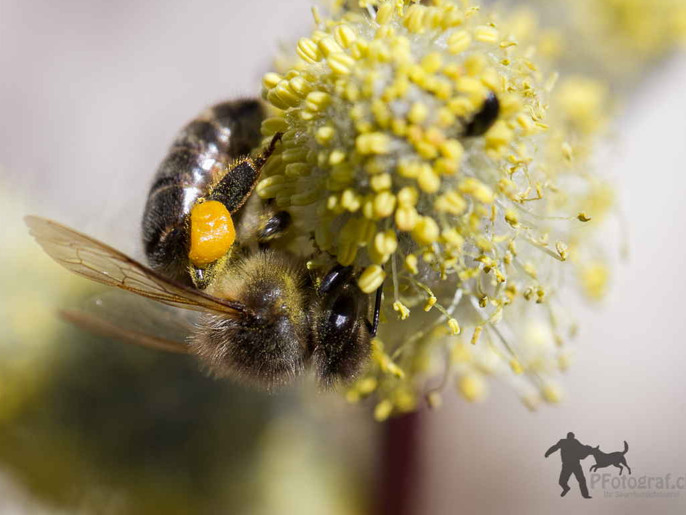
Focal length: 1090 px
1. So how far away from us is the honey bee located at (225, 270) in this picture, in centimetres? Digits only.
4.1
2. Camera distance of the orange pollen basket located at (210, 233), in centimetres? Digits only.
4.0
